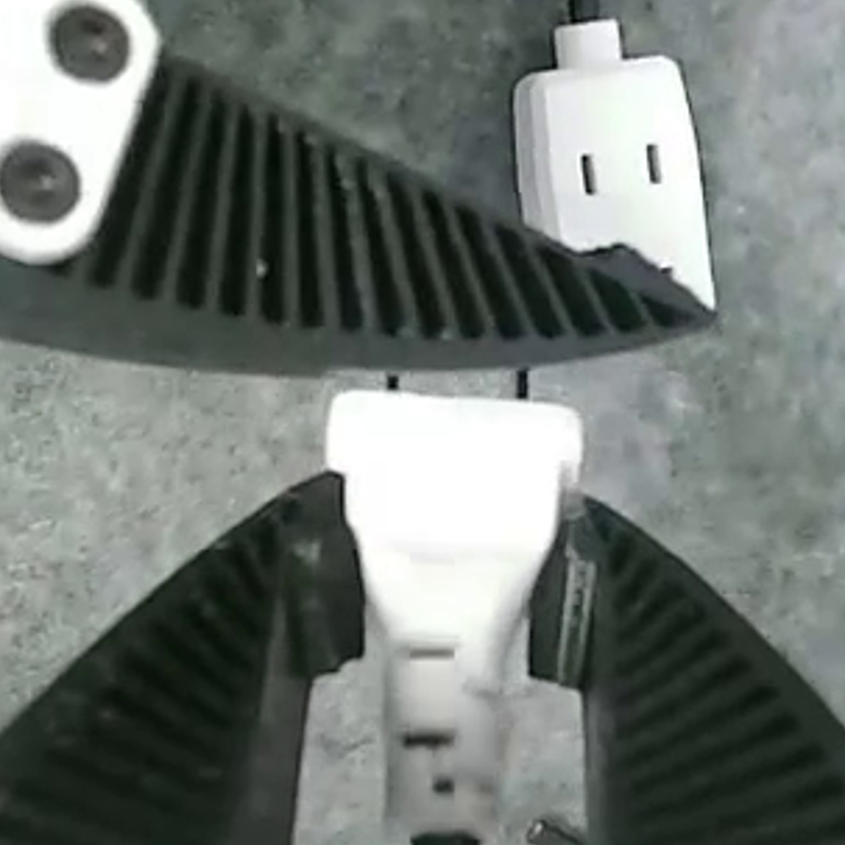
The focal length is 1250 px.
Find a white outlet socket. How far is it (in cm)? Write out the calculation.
Position in the image: (612, 177)
Edges: (516, 180), (699, 160)
Size in pixels = sqrt((699 - 516)^2 + (180 - 160)^2) = 184 px
True size: about 3.3 cm
Depth = focal length * true size / size in pixels = 1250 * 3.3 / 184 = 22.4 cm
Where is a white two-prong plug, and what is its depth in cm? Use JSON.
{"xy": [442, 634], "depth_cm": 12.4}
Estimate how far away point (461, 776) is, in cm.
12.6
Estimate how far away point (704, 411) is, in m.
0.253
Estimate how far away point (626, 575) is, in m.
0.120
